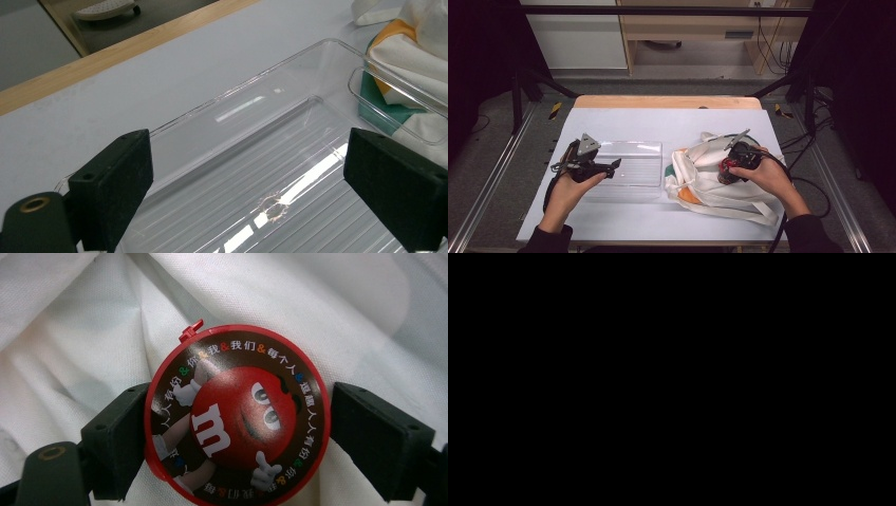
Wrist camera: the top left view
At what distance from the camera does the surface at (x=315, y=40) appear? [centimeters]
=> 33.3
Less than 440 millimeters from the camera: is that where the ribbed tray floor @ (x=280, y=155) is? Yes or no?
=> Yes.
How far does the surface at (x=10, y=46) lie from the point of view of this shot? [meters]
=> 1.078
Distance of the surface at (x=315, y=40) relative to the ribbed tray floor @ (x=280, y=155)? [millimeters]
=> 200
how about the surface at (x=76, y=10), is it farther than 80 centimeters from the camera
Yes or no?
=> Yes.
